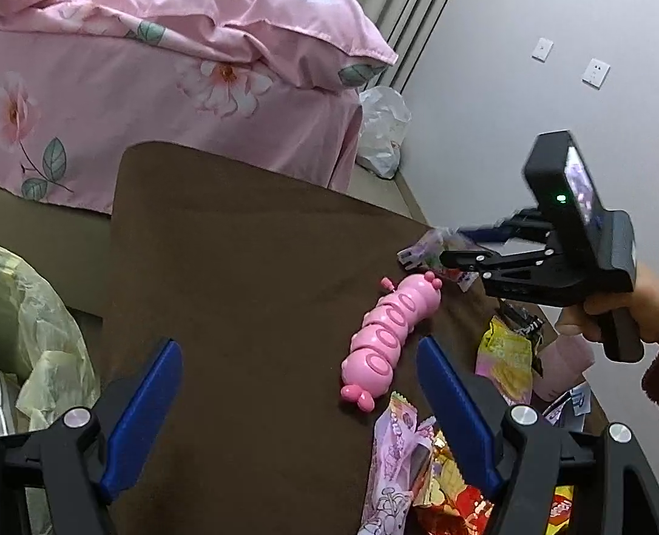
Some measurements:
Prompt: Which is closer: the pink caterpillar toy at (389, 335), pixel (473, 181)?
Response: the pink caterpillar toy at (389, 335)

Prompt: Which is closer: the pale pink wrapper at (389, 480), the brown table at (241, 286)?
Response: the pale pink wrapper

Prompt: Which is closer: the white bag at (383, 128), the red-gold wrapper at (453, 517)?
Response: the red-gold wrapper

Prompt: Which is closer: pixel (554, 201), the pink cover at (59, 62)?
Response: pixel (554, 201)

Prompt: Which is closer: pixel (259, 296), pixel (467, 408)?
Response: pixel (467, 408)

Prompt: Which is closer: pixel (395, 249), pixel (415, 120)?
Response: pixel (395, 249)

